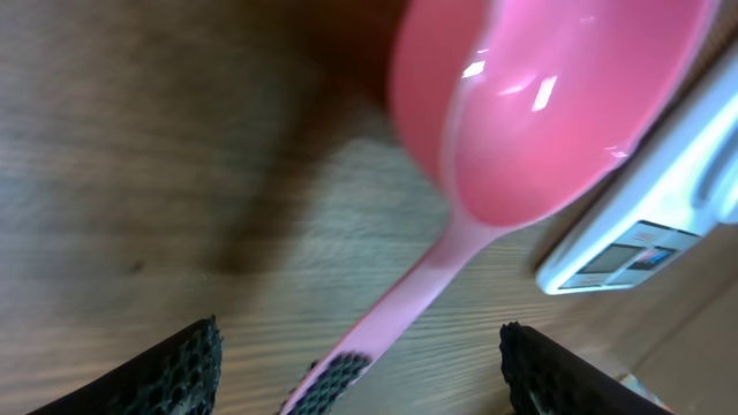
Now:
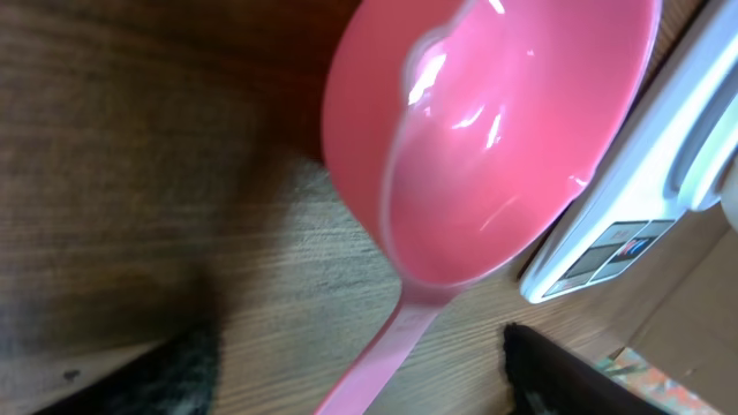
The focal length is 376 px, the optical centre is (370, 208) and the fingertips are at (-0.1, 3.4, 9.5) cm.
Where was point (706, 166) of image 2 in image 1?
[735, 177]
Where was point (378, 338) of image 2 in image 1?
[410, 273]
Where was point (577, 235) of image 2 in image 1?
[601, 228]
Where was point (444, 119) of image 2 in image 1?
[497, 82]
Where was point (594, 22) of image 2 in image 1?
out of view
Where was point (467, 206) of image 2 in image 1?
[509, 165]
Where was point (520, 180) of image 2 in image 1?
[562, 145]
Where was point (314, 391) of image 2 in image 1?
[333, 339]
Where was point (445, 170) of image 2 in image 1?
[492, 129]
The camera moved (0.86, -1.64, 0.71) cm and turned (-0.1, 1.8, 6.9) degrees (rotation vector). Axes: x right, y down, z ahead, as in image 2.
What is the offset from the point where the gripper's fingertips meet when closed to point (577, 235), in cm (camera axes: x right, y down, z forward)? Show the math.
Same point in image 1: (601, 228)
Lens distortion: small
Without the rotation = (601, 228) rotated by (0.1, -1.8, -6.9) degrees = (586, 200)
Disparity in y = 200 - 235 = -35 px
Pixels from centre = 200 - 208 = -8 px
Depth = (focal length · move down - pixels from centre · move ahead) / disparity = (376 · (-1.64) - (-8) · 0.71) / (-35) = (-616.64 - (-5.68)) / (-35) = -610.96 / (-35) = 17.5 cm
Right of the camera = (x - centre x) · depth / focal length = (577 - 370) · 17.5 / 376 = 9.6 cm
Down from the camera = (y - centre y) · depth / focal length = (235 - 208) · 17.5 / 376 = 1.3 cm
Offset = (right, down, depth) - fingertips = (9.6, 1.3, 17.5) - (-0.1, 3.4, 9.5) = (9.7, -2.1, 8.0) cm
Between the fingers? no
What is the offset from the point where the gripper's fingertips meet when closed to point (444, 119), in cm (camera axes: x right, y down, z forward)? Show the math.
Same point in image 1: (497, 82)
Lens distortion: small
Without the rotation = (497, 82) rotated by (0.1, -1.8, -6.9) degrees = (468, 69)
Disparity in y = 69 - 119 = -50 px
Pixels from centre = 69 - 208 = -139 px
Depth = (focal length · move down - pixels from centre · move ahead) / disparity = (376 · (-1.64) - (-139) · 0.71) / (-50) = (-616.64 - (-98.69)) / (-50) = -517.95 / (-50) = 10.4 cm
Right of the camera = (x - centre x) · depth / focal length = (444 - 370) · 10.4 / 376 = 2.0 cm
Down from the camera = (y - centre y) · depth / focal length = (119 - 208) · 10.4 / 376 = -2.5 cm
Offset = (right, down, depth) - fingertips = (2.0, -2.5, 10.4) - (-0.1, 3.4, 9.5) = (2.1, -5.9, 0.9) cm
Between the fingers? no
